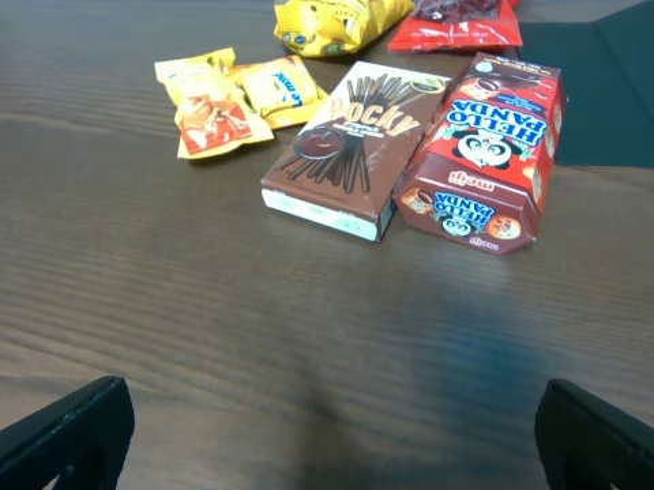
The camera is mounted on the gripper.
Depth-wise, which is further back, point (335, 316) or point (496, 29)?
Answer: In terms of distance to the camera, between point (335, 316) and point (496, 29) the larger belongs to point (496, 29).
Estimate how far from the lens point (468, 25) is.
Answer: The z-distance from the camera to point (468, 25) is 38.2 cm.
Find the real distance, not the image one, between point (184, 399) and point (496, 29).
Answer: The distance of point (184, 399) from point (496, 29) is about 37.4 cm.
